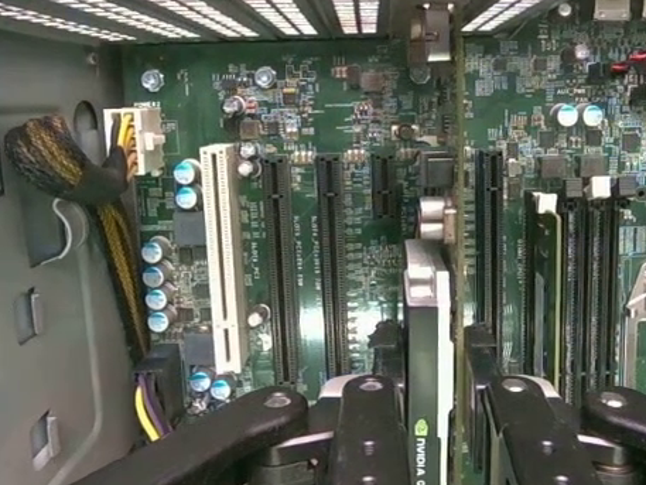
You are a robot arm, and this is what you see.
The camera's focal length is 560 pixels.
Can you tell whether the white connector at (216, 157) is broader than 30 millimeters? Yes or no? no
Tell me the actual length of the white connector at (216, 157). 86 millimeters
How much distance separates the camera from the white connector at (216, 157)? 199 millimeters
